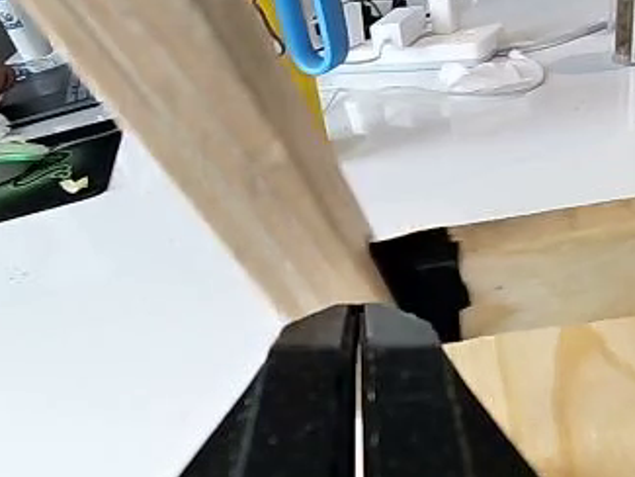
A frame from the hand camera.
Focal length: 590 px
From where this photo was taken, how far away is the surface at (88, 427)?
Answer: Somewhere near 31.0 centimeters.
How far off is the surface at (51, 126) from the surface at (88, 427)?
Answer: I get 66.3 centimeters.
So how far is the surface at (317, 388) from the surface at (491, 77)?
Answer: Just about 61.4 centimeters.
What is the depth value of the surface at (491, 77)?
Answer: 62.7 centimeters or so.
